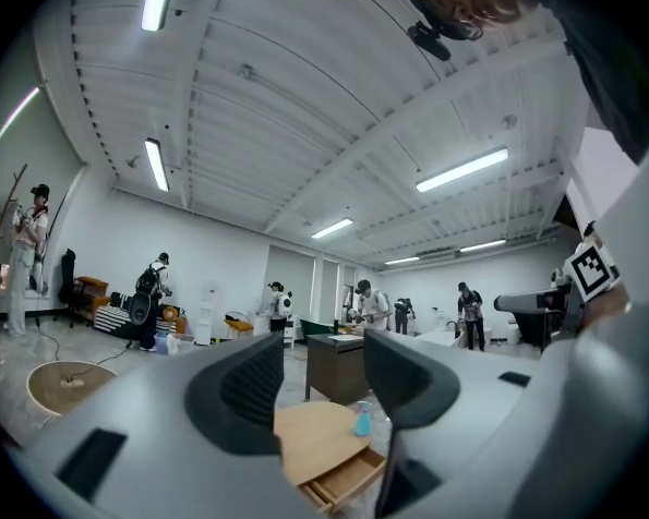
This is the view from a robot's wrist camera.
(1) Depth of the point at 332,257 minus depth of the point at 441,194 in meters? Digits only.
Solution: 3.04
(2) the depth at the point at 328,214 in meters? Digits only.
Solution: 3.19
(3) How far into the scene is the point at 289,171, counting from the camera in meters? Digits only.
Solution: 2.11
(4) Can you tell me which is farther away, the point at 383,200 or the point at 452,227?
Solution: point at 452,227
(5) please estimate depth for the point at 249,329
Answer in meters. Digits only.
Solution: 2.88
